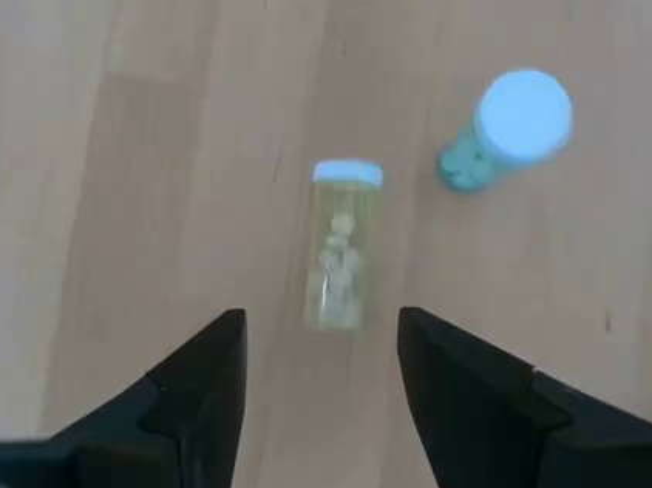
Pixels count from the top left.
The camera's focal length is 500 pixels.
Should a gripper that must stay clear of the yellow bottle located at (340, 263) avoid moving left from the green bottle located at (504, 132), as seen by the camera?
Yes
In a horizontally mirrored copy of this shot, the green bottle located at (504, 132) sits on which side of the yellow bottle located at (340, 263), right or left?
Left
